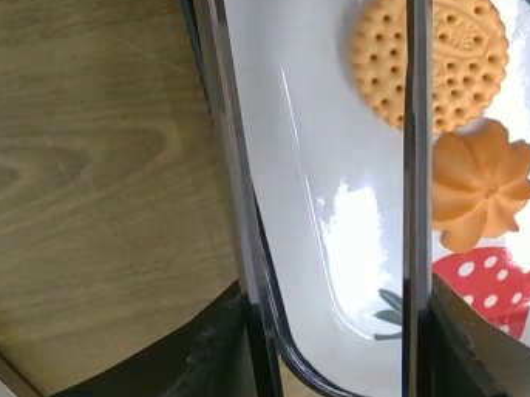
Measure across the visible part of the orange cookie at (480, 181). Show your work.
Actual size ≈ 3.6 cm
Endpoints: (466, 134), (498, 236)
Size in pixels = √((498 − 466)² + (236 − 134)²) = 107 px
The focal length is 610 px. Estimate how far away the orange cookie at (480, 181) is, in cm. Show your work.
Depth = focal length × actual size / size in pixels = 610 × 3.6 / 107 = 20.5 cm
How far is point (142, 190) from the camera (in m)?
0.203
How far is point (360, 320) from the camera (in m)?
0.225
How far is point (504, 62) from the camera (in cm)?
18.4
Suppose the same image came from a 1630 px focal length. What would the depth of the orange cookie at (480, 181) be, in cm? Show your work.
Depth = focal length × actual size / size in pixels = 1630 × 3.6 / 107 = 54.8 cm
